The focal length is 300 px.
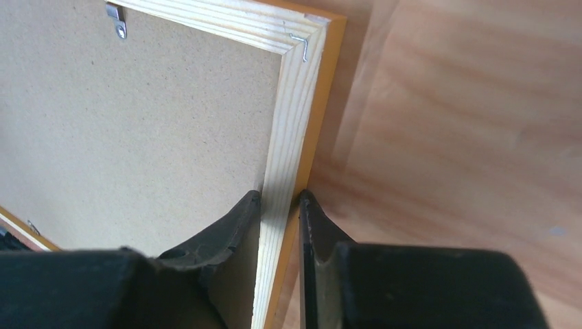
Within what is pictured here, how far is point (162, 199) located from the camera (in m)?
0.202

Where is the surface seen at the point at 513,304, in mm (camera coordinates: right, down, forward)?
(23, 15, 30)

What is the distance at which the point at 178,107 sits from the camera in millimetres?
155

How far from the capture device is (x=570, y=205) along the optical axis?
3.86 inches

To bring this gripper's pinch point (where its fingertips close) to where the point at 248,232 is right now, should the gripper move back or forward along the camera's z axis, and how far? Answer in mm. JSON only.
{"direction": "back", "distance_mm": 52}

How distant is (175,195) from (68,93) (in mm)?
101

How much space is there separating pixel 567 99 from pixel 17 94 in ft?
1.086

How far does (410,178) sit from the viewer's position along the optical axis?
0.394ft

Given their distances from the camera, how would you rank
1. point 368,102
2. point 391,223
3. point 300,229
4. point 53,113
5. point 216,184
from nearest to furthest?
point 300,229, point 368,102, point 391,223, point 216,184, point 53,113

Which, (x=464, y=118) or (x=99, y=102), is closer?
(x=464, y=118)

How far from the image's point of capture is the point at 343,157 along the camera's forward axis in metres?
0.130

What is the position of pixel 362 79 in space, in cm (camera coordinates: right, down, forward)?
(2.8, -3.1, 11.0)

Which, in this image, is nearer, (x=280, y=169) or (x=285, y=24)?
(x=285, y=24)

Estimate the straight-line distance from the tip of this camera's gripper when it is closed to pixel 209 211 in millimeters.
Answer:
56

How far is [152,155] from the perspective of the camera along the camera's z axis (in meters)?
0.184

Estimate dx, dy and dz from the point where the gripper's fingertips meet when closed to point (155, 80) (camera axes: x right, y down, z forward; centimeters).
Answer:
(-6.3, -6.1, 0.3)

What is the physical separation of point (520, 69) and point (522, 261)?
0.075 m

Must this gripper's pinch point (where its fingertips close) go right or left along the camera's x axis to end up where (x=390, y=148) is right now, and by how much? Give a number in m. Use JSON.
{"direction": "right", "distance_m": 0.047}

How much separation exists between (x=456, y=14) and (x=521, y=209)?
73mm

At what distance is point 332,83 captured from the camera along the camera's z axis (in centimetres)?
11.6

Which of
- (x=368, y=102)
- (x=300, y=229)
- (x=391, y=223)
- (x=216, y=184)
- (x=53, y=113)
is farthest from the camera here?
(x=53, y=113)

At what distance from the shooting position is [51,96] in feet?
0.684

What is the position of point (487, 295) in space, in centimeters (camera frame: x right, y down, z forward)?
(2.1, 1.4, 3.0)

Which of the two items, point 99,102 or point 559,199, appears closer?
point 559,199

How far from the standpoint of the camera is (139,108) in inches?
6.64

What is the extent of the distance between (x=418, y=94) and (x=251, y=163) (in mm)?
82

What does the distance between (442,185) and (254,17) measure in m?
0.098
